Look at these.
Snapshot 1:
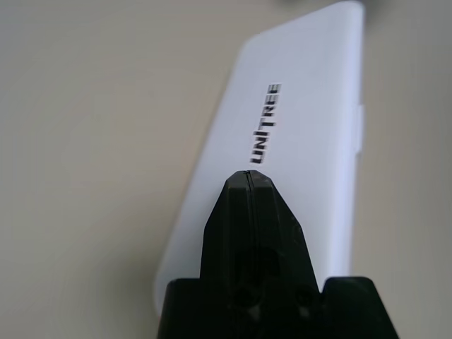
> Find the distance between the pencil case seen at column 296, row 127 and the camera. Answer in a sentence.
The depth is 5.4 in.
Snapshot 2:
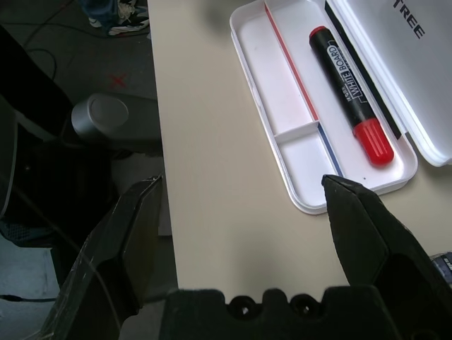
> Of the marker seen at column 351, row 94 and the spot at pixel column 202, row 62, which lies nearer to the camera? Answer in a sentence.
The marker seen at column 351, row 94 sits closer.
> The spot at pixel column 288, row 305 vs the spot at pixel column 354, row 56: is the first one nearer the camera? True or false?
true
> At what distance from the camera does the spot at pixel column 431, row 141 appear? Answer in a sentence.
The spot at pixel column 431, row 141 sits about 6.7 in away.
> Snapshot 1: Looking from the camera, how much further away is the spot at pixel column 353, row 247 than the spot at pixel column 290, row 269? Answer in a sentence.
The gap is 4.0 in.
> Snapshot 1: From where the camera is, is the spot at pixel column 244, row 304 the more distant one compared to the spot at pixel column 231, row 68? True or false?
false
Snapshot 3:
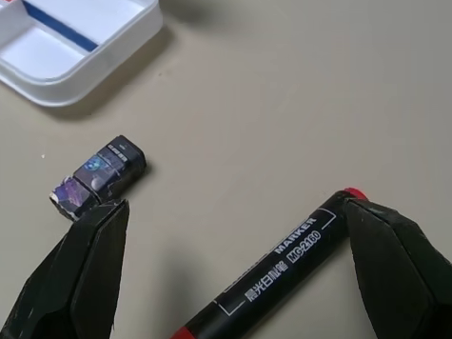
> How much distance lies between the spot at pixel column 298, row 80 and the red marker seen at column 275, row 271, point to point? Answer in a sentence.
It's about 4.4 in.
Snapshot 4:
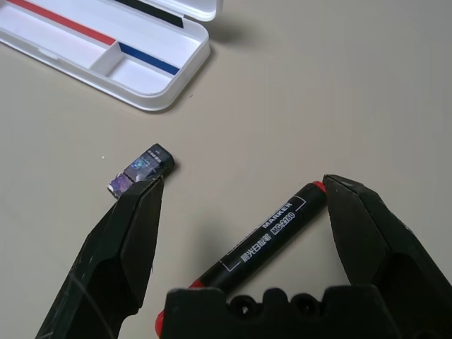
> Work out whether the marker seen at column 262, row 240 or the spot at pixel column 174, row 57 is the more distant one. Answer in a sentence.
The spot at pixel column 174, row 57 is more distant.
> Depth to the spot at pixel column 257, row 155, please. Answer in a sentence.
The camera is 7.7 in from the spot at pixel column 257, row 155.
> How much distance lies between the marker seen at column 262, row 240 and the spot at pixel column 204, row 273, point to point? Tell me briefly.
1.5 in or so.
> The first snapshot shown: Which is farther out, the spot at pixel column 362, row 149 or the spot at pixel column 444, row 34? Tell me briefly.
Farther: the spot at pixel column 444, row 34
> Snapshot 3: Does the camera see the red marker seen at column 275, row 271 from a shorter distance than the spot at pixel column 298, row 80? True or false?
true
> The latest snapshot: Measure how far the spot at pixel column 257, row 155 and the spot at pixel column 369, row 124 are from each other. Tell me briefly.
Estimated: 3.5 in.
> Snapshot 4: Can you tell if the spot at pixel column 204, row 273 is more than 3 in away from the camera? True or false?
true
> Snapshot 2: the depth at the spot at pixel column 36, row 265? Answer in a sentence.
I'd say 46.3 in.
